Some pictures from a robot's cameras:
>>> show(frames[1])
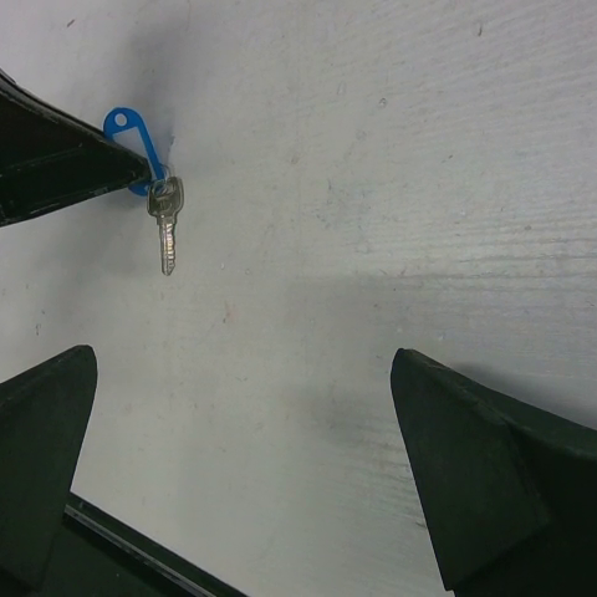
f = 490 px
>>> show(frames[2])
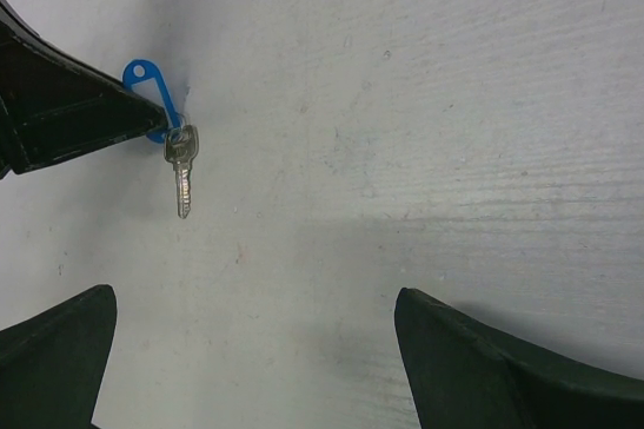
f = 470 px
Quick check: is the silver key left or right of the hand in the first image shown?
left
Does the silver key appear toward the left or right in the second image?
left
